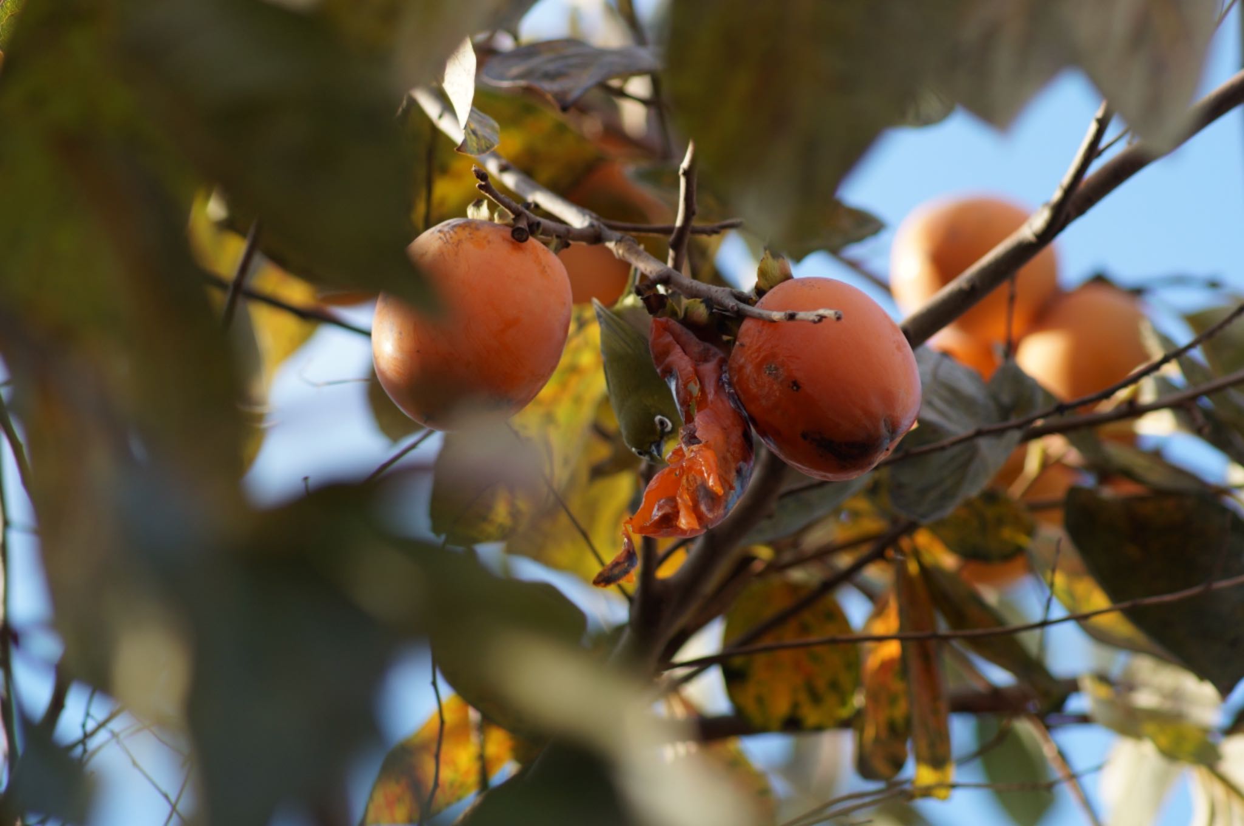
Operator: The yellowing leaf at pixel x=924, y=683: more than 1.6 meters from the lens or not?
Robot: No.
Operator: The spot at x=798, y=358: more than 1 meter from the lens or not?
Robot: No.
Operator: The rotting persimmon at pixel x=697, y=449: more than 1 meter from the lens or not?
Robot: No.
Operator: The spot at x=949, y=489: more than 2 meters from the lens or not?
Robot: No.
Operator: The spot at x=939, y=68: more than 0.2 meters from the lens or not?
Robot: Yes.
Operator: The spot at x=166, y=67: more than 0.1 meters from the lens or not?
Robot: Yes.
